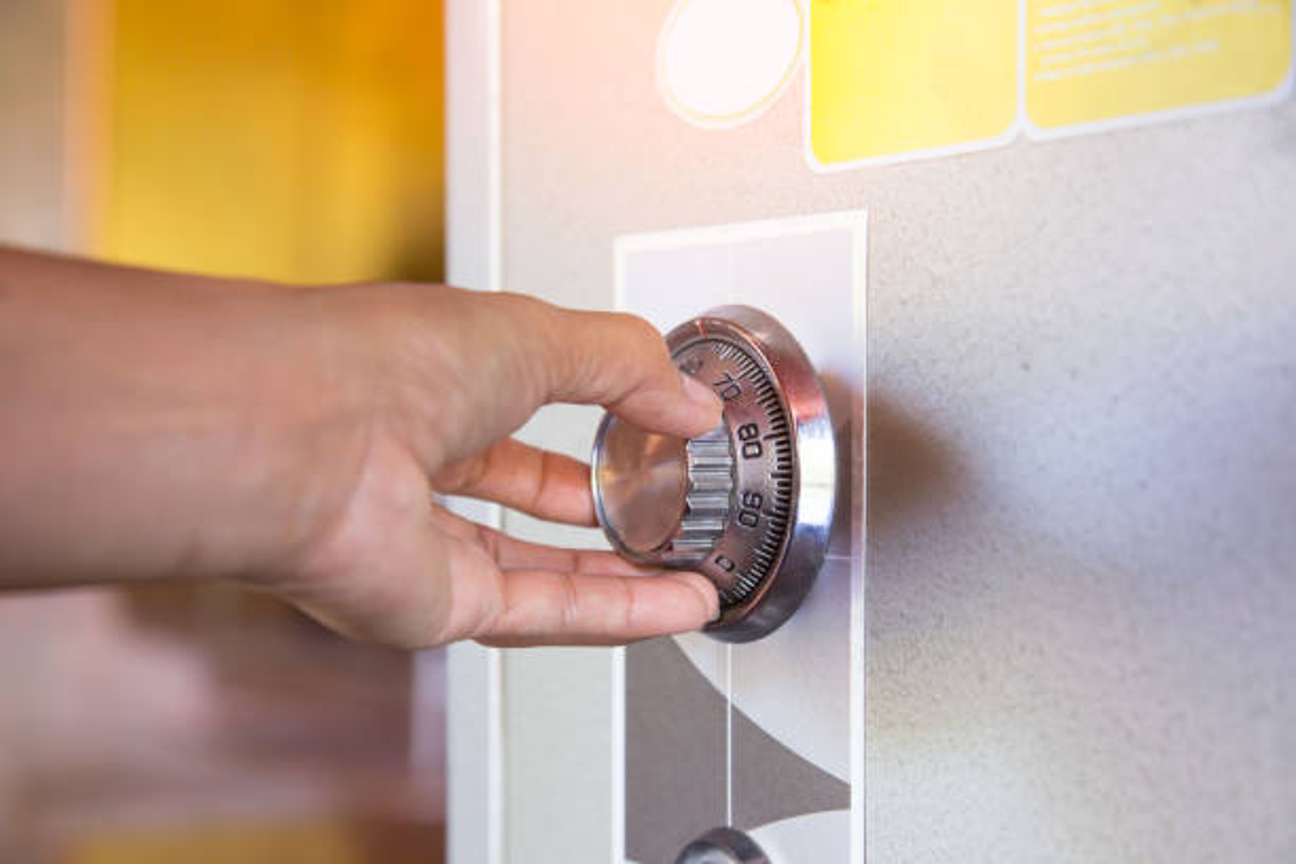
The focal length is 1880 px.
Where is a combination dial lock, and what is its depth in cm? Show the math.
Position in the image: (729, 473)
Opposite edges: (721, 638), (742, 308)
Size in the image = √((742 − 721)² + (638 − 308)²) = 331 px
Physical size ≈ 7.9 cm
Depth = focal length × physical size / size in the image = 1880 × 7.9 / 331 = 44.9 cm
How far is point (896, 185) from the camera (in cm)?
43.5
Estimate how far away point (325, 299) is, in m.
0.389
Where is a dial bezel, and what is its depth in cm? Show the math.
Position in the image: (805, 475)
Opposite edges: (759, 310), (763, 632)
Size in the image = √((763 − 759)² + (632 − 310)²) = 322 px
Physical size ≈ 7.6 cm
Depth = focal length × physical size / size in the image = 1880 × 7.6 / 322 = 44.4 cm
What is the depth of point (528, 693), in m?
0.537
